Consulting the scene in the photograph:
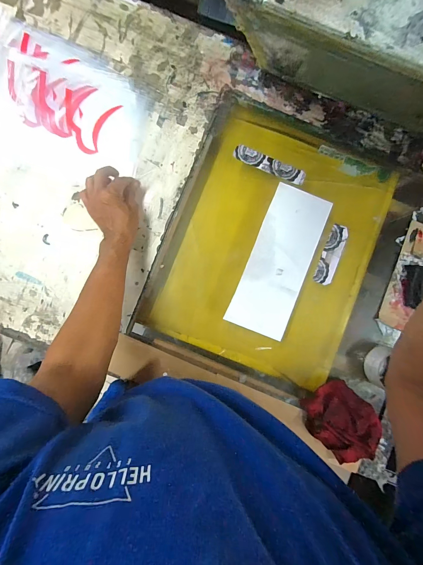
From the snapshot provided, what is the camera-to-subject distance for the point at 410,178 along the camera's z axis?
0.57 m

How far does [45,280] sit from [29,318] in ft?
0.26

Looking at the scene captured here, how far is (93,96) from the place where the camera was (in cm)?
52.3

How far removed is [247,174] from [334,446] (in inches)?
22.53

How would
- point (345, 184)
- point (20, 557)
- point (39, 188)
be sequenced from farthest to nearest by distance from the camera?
1. point (345, 184)
2. point (39, 188)
3. point (20, 557)

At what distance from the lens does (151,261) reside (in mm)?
535

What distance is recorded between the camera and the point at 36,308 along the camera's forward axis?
0.52 metres

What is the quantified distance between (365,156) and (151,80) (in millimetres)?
462

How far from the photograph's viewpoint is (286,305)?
0.54 m

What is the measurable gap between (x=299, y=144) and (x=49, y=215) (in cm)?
53.7

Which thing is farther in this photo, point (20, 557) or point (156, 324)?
point (156, 324)

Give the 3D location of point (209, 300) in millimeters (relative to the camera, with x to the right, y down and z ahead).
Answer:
(-4, 39, 592)

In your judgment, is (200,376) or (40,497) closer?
(40,497)

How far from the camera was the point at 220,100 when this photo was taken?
537mm

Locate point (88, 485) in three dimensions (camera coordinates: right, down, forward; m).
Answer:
(-0.081, 0.134, 0.178)

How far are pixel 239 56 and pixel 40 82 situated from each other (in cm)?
38.9

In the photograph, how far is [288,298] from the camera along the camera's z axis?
1.752 feet

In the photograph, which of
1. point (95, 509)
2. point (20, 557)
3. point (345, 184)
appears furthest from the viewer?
point (345, 184)

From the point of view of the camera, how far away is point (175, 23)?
0.53 metres

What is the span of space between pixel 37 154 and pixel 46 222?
0.13 meters

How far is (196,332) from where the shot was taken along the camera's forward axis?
58.6cm

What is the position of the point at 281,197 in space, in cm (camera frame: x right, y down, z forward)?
(13.8, -16.7, 53.4)

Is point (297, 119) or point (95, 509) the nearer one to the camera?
point (95, 509)
